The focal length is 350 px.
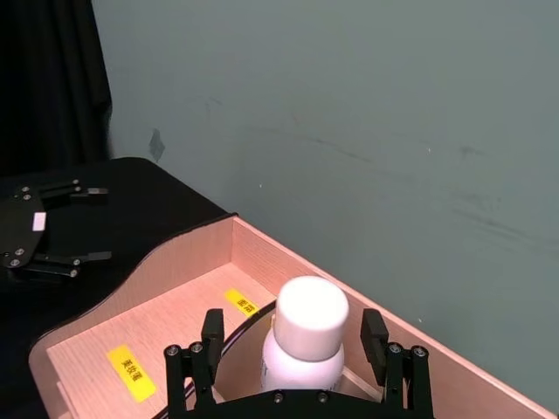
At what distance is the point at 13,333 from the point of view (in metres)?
0.353

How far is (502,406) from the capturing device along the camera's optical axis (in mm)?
196

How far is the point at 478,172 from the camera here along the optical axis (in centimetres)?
32.1

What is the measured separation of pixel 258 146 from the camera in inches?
20.85

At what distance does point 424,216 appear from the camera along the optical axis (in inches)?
14.65

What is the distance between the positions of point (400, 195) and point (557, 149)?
14.4cm

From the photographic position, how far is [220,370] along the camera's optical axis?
219 millimetres

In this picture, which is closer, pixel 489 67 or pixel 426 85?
pixel 489 67

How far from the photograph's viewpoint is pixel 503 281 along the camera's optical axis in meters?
0.332

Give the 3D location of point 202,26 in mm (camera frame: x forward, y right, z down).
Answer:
(542, -119, -291)

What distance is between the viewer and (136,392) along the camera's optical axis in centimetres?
22.6

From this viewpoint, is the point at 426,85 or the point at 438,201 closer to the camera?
the point at 426,85

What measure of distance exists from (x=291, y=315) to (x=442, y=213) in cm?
26.1

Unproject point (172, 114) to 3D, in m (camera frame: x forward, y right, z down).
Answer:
(0.684, -0.208, -0.189)

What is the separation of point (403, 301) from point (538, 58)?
28.3cm

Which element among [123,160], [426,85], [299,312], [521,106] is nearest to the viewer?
[299,312]

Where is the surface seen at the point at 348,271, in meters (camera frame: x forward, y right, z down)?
(0.472, 0.097, 0.084)

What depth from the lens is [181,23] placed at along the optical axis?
57.8cm

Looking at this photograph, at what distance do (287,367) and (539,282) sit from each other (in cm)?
27.5

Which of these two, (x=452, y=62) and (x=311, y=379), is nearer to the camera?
(x=311, y=379)

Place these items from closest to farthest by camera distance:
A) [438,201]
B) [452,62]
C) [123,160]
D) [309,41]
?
1. [452,62]
2. [438,201]
3. [309,41]
4. [123,160]

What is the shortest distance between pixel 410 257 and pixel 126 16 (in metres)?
0.717

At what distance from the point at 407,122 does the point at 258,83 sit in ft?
0.756
